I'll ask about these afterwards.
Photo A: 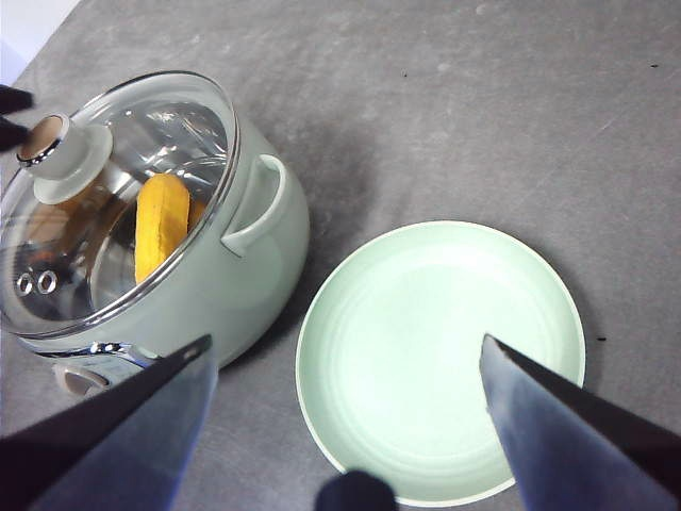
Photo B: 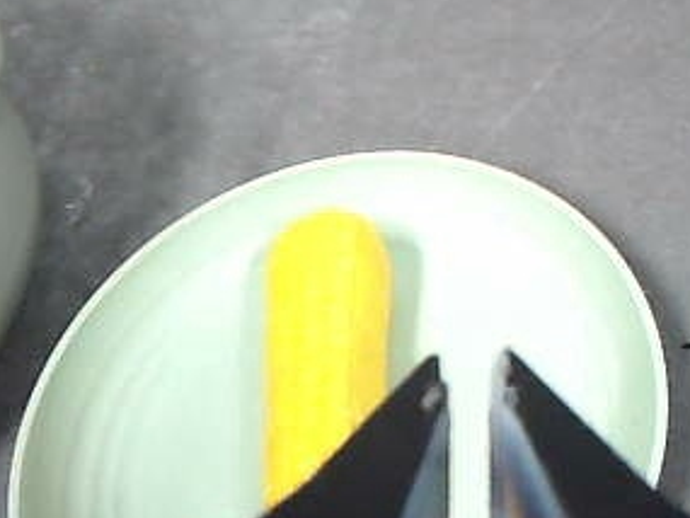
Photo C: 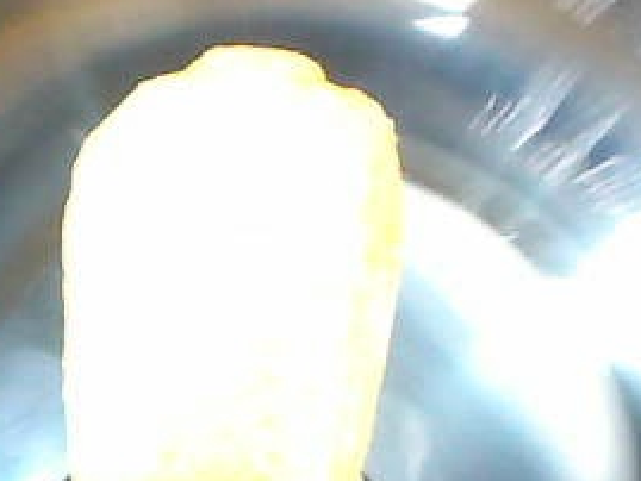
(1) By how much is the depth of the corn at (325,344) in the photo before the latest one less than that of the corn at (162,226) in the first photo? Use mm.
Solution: 68
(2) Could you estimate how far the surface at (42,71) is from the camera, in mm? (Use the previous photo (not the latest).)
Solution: 513
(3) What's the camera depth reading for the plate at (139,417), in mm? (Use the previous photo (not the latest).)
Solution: 379
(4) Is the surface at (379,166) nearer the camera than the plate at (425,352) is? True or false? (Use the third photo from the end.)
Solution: False.
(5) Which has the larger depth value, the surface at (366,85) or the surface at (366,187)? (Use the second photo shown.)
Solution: surface at (366,85)
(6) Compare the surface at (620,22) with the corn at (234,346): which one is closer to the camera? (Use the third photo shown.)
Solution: corn at (234,346)
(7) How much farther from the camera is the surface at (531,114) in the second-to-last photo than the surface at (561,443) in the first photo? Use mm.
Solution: 332
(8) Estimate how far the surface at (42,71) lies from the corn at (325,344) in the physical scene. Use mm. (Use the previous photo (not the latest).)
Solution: 248
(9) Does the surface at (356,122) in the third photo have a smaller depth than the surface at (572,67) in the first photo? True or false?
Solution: True.
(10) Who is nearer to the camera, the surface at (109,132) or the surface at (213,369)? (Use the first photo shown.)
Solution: surface at (213,369)
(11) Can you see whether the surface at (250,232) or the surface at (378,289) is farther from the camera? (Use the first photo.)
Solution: surface at (378,289)
